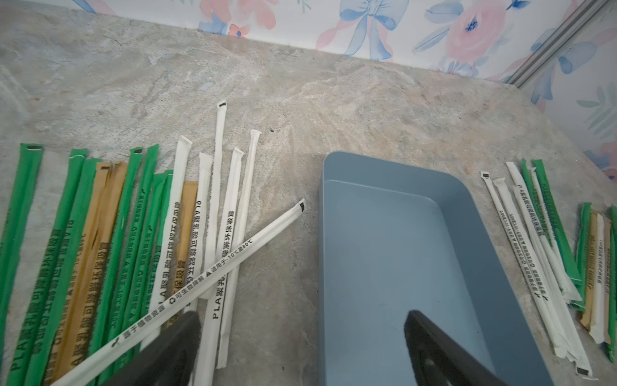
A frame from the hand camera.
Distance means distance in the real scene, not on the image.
Euclidean distance pixel x=286, y=178 to pixel x=407, y=178	148 mm
Euclidean distance pixel x=369, y=149 to pixel x=257, y=179	169 mm
Euclidean distance pixel x=143, y=172 to pixel x=284, y=278	169 mm
which nearer pixel x=284, y=278 vs pixel x=415, y=117	pixel x=284, y=278
depth of pixel x=257, y=179	246 mm
